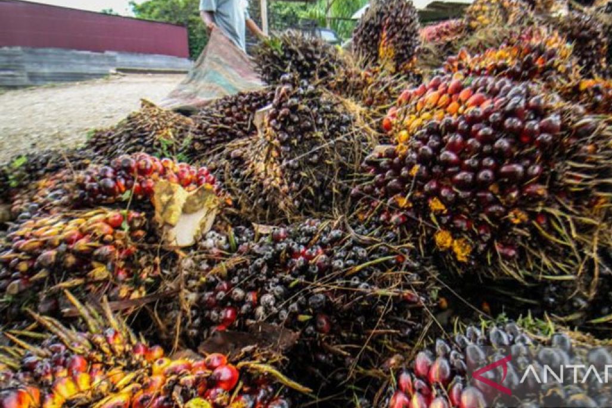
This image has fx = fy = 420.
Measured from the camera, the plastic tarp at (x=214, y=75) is two hundred ninety-nine centimetres away.
